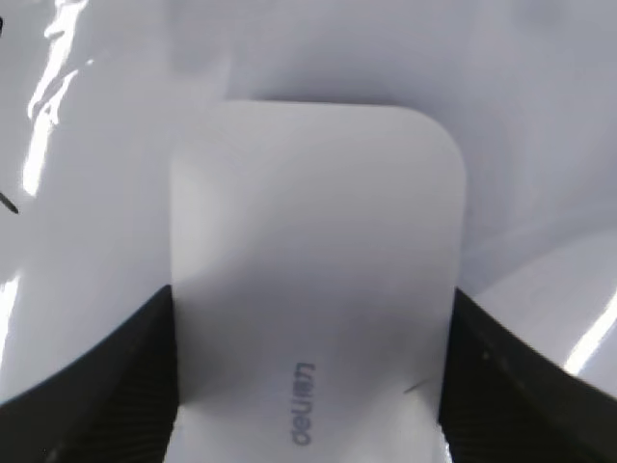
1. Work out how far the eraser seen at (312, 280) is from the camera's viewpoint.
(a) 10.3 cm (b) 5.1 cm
(a) 10.3 cm
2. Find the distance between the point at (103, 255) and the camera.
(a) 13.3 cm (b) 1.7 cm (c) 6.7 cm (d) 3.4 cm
(a) 13.3 cm
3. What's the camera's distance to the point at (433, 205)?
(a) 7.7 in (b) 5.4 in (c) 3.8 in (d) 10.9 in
(c) 3.8 in
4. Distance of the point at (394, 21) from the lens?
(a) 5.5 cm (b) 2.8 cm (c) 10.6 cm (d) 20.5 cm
(c) 10.6 cm
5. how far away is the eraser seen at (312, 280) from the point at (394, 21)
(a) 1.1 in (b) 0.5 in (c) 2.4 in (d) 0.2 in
(c) 2.4 in
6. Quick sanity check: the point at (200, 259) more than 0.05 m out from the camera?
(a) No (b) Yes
(b) Yes
